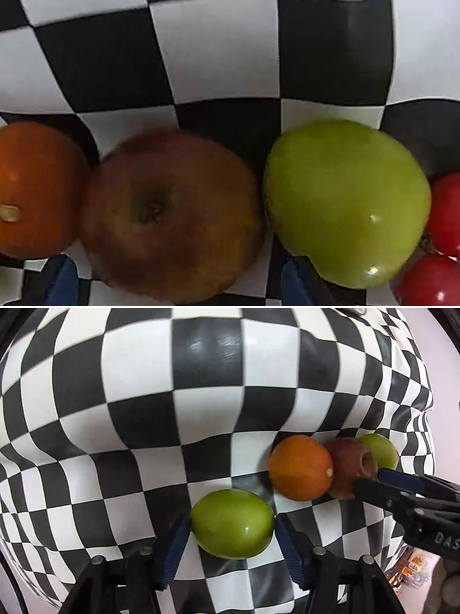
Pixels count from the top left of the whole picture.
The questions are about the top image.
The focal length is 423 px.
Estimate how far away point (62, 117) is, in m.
0.165
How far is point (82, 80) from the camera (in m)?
0.148
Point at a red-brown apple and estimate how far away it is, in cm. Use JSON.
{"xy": [171, 217], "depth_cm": 12.9}
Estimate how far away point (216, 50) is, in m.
0.133
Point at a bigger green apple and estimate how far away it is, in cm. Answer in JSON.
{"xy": [345, 200], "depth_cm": 12.0}
